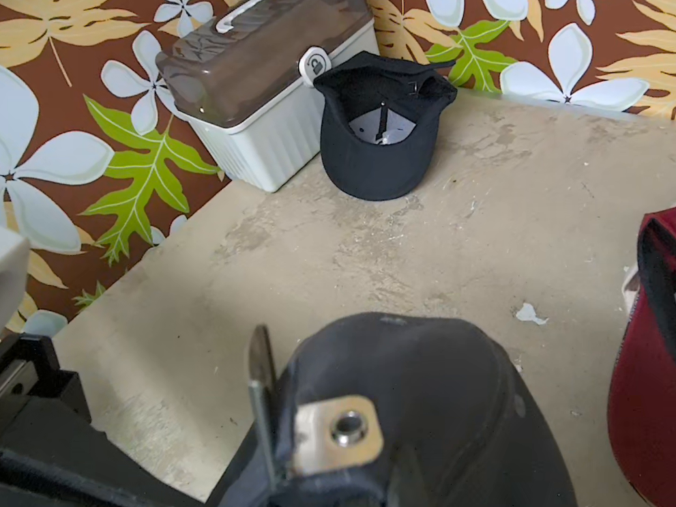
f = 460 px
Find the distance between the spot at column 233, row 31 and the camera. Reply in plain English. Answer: Close to 657 mm.
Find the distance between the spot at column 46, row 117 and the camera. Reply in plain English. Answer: Close to 659 mm.
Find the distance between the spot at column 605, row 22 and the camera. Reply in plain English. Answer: Close to 563 mm.
